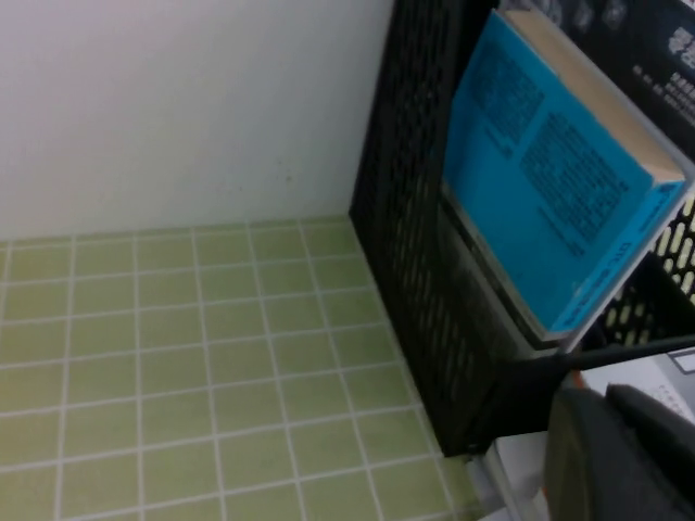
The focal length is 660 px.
The camera depth at pixel (x=401, y=195) is 17.9 in.
Pixel (x=189, y=352) appears at a camera distance of 18.0 in.
Straight-line distance, pixel (x=534, y=59) to pixel (x=401, y=195): 5.5 in.
Of pixel (x=534, y=59) and pixel (x=178, y=408), the camera is closer to pixel (x=534, y=59).
The z-distance from the camera to pixel (x=325, y=445) is 16.7 in.
